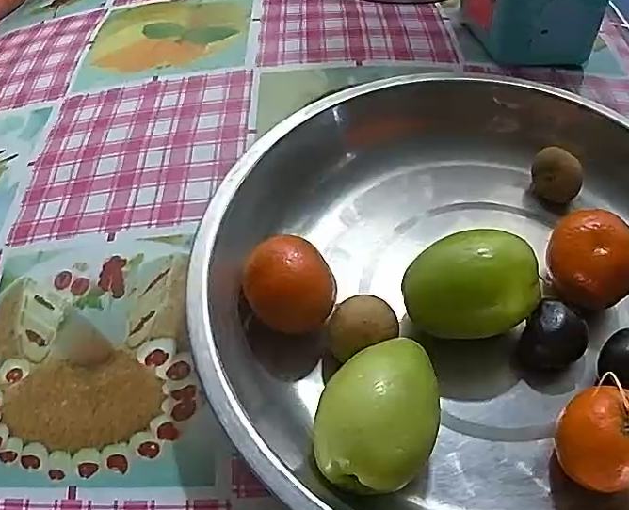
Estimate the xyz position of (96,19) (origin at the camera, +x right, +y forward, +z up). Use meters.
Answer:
(-0.169, 0.404, 0.190)

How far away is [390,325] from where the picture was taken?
0.658 ft

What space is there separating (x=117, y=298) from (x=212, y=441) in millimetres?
80

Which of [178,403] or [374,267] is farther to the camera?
[374,267]

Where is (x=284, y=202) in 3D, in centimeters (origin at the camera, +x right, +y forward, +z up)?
(-1.3, 24.6, 2.2)

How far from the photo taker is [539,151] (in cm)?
27.0

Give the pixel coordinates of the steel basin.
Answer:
[264,174]

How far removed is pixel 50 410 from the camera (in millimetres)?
207

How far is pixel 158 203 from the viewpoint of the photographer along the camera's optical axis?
10.68 inches

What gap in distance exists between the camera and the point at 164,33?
37.5 centimetres

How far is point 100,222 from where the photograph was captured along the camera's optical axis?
267 mm

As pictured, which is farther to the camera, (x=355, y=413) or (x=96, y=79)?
(x=96, y=79)

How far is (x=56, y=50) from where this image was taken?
37.9cm

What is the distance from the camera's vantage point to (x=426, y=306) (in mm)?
199

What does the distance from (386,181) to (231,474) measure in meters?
0.150

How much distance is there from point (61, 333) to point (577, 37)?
1.073 ft

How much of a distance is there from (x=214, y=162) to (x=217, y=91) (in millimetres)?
63

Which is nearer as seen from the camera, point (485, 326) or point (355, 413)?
point (355, 413)
